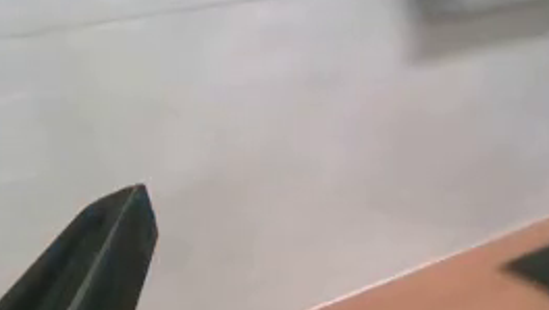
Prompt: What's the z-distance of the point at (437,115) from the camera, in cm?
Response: 96.2 cm

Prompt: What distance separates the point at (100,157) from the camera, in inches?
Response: 30.0 in

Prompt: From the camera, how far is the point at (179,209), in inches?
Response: 32.1 in

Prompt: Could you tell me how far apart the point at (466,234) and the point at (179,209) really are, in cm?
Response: 48.6 cm

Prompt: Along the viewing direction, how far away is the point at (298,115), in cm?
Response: 85.7 cm

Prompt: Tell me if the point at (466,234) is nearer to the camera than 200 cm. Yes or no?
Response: Yes

